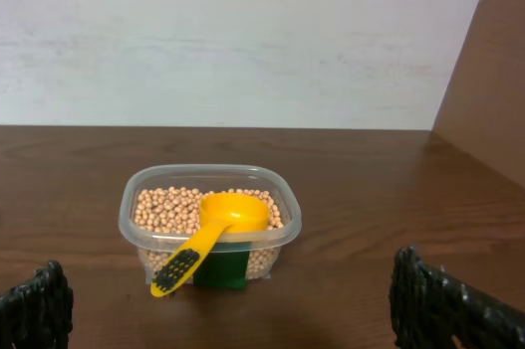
approach-axis distance from the jaw tips to the tub at [166, 211]	19 cm
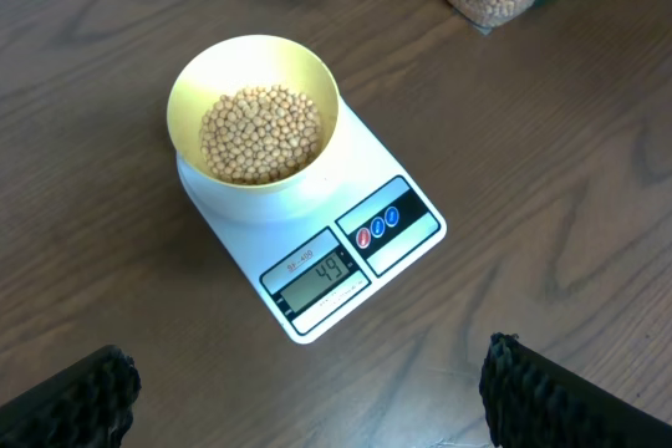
approach-axis distance from the jaw tips to the bowl at [188, 87]	23 cm
